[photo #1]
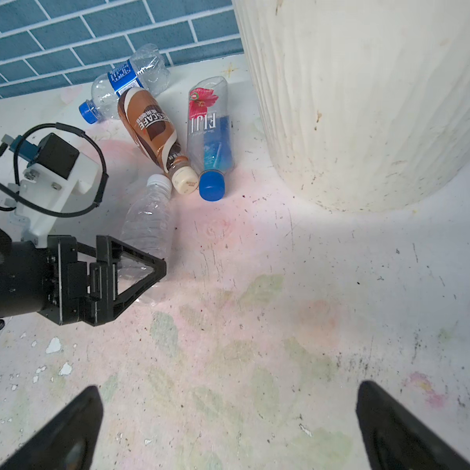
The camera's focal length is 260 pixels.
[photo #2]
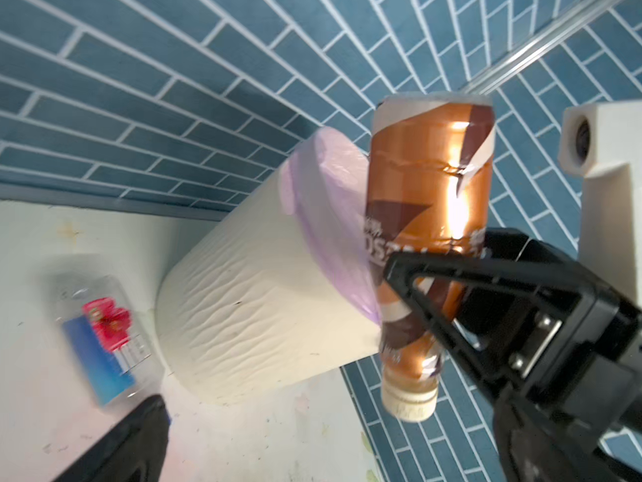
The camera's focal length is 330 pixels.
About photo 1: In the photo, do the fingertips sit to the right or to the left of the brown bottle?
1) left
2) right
2
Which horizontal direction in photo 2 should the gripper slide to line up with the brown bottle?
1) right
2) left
1
